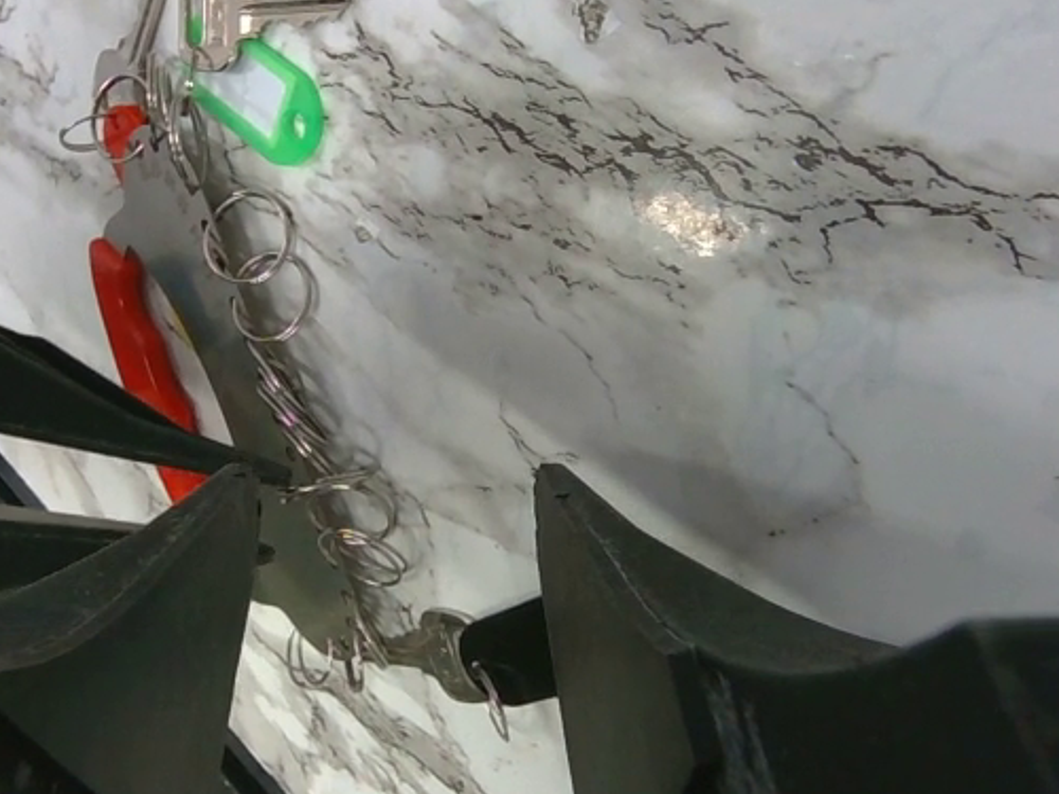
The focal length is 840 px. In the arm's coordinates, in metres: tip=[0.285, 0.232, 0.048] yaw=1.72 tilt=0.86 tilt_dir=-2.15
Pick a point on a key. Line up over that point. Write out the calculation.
Key: pixel (231, 7)
Where the gripper would land: (506, 423)
Offset right in the picture ≈ -0.073 m
Offset up in the picture ≈ 0.084 m
Picture right, in the arm's axes = (cos(yaw), sin(yaw)) = (cos(1.72), sin(1.72)) = (-0.149, 0.989)
Picture up, in the arm's axes = (-sin(yaw), cos(yaw)) = (-0.989, -0.149)
Move = offset right · picture right + offset up · picture up = -0.073 · (-0.149, 0.989) + 0.084 · (-0.989, -0.149) = (-0.072, -0.085) m
New position = tip + move = (0.285, 0.232) + (-0.072, -0.085) = (0.213, 0.147) m
Distance to move = √((-0.072)² + (-0.085)²) = 0.111 m
Lined up before the move (within 0.02 m)? 0.111 ≥ 0.02, so no
